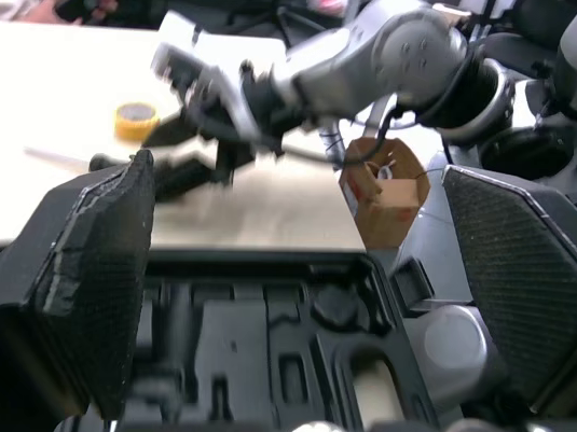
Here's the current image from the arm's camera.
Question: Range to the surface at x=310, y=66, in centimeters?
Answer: Roughly 30 cm

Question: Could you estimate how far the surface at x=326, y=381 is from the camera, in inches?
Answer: Roughly 10 in

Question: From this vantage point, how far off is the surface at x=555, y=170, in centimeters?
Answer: Roughly 36 cm

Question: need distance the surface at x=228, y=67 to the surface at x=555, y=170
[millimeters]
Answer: Roughly 279 mm

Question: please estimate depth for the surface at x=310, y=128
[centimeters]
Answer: Roughly 34 cm

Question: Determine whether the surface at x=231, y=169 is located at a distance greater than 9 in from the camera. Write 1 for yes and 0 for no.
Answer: 1

